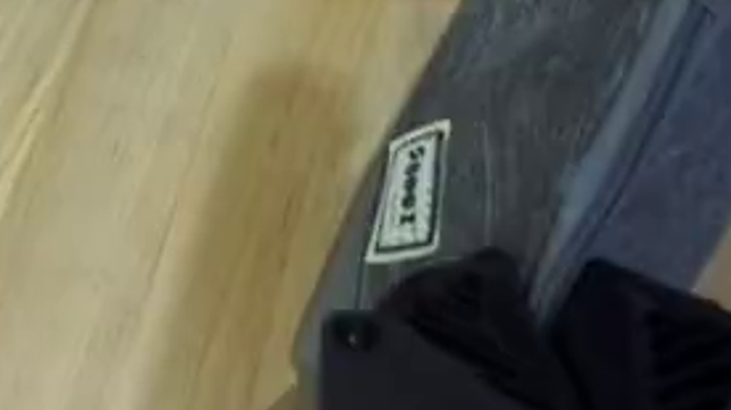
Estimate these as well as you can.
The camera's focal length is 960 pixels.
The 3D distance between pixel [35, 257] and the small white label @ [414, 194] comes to 10.6 centimetres.
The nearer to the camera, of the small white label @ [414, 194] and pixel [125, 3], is the small white label @ [414, 194].
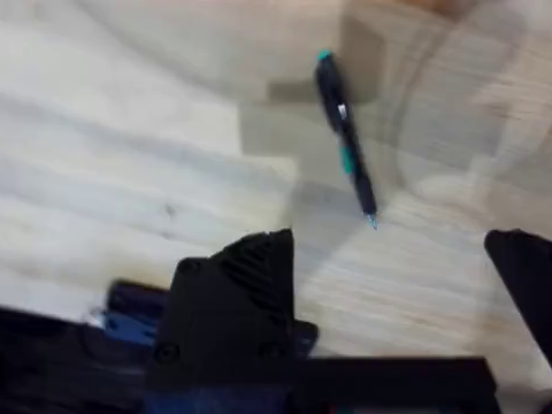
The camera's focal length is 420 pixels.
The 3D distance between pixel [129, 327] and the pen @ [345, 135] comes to 27.1 centimetres.
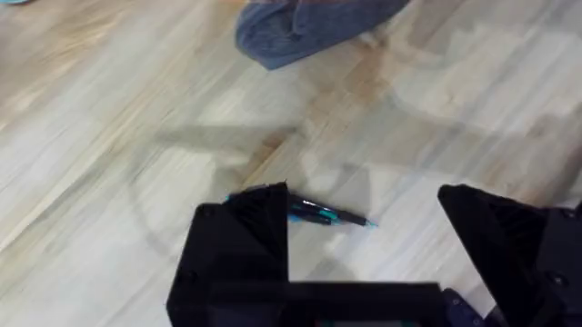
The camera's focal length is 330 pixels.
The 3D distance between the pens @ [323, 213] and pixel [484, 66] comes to 29.3 centimetres.
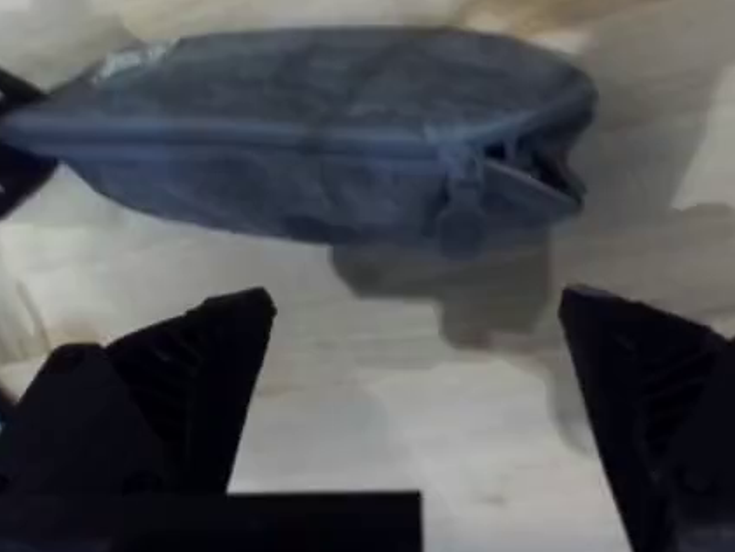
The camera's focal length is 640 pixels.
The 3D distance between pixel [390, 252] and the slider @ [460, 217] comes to 9.9 centimetres.
